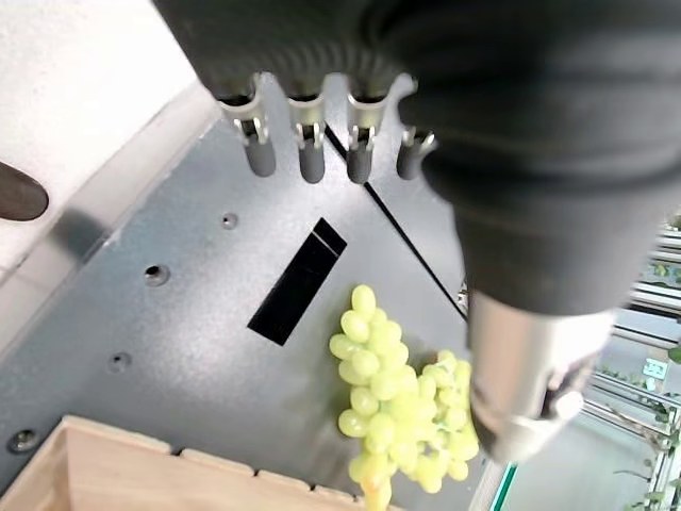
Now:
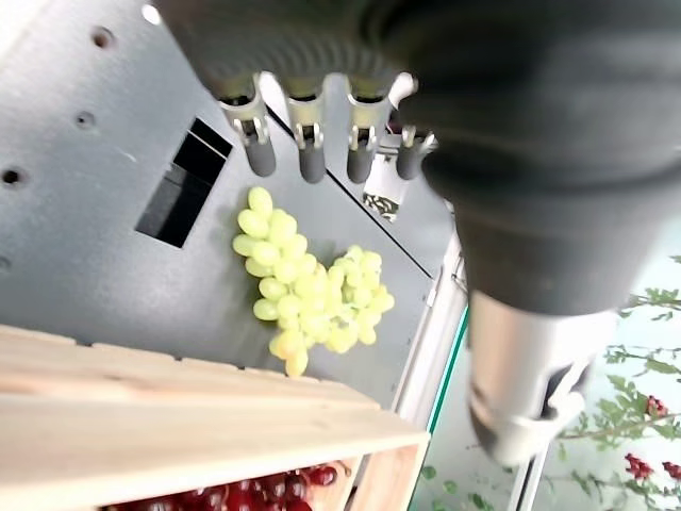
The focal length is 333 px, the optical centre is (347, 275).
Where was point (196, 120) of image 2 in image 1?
[320, 220]
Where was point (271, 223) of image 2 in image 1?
[373, 325]
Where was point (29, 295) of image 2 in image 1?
[136, 393]
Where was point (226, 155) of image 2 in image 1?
[338, 254]
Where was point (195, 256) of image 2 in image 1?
[293, 355]
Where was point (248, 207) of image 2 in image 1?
[351, 306]
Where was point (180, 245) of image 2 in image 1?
[282, 343]
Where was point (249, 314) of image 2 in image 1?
[332, 424]
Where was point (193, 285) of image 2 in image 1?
[285, 387]
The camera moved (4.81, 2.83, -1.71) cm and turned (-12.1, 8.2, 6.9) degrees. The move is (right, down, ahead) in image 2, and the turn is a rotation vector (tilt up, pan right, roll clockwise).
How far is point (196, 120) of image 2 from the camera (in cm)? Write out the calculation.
In image 1: (320, 220)
Lens distortion: small
Corrected for the turn = (320, 220) rotated by (12.1, -8.2, -6.9) degrees = (256, 149)
Disparity in x = 256 − 196 = 60 px
Pixels from centre = 256 − 347 = -91 px
Depth = (focal length × move right − pixels from centre × move ahead) / disparity = (333 × 4.81 − (-91) × (-1.71)) / 60 = (1601.73 − 155.61) / 60 = 1446.12 / 60 = 24.1 cm
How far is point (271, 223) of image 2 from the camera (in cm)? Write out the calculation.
In image 1: (373, 325)
Lens distortion: small
Corrected for the turn = (373, 325) rotated by (12.1, -8.2, -6.9) degrees = (327, 254)
Disparity in x = 327 − 271 = 56 px
Pixels from centre = 327 − 347 = -20 px
Depth = (focal length × move right − pixels from centre × move ahead) / disparity = (333 × 4.81 − (-20) × (-1.71)) / 56 = (1601.73 − 34.2) / 56 = 1567.53 / 56 = 28.0 cm
